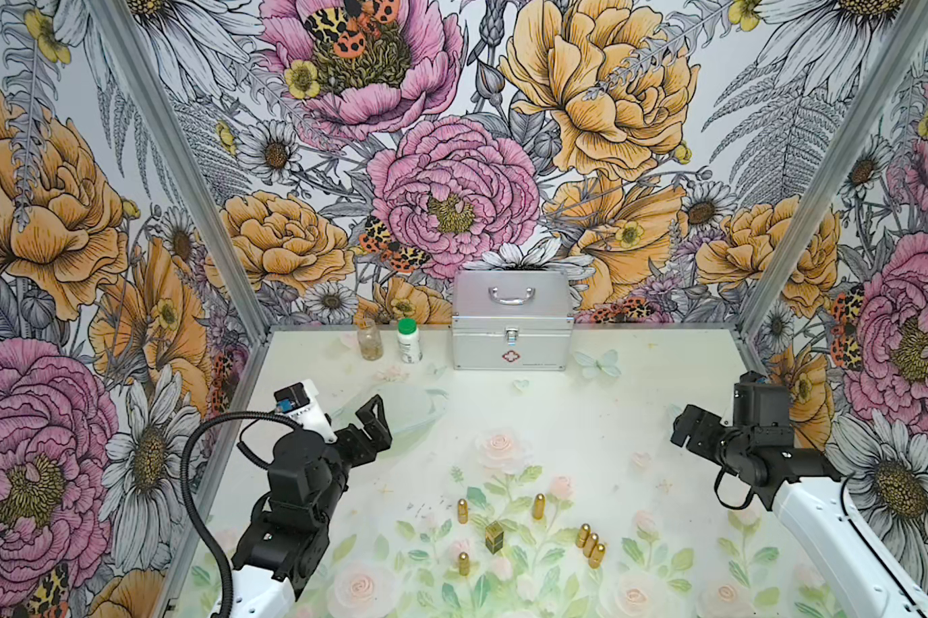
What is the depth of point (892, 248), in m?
0.841
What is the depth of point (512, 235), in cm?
108.3
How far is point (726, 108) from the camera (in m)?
0.891
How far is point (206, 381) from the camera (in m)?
1.053
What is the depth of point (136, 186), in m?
0.853
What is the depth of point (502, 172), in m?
0.976
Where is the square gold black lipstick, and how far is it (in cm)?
(493, 534), 84.0 cm
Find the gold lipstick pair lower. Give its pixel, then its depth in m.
(594, 552), 0.847 m
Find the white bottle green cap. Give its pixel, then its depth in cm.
(408, 336), 111.8 cm
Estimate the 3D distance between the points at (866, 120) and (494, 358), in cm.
78.8
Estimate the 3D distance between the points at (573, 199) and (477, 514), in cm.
63.8
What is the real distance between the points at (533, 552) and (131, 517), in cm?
66.1
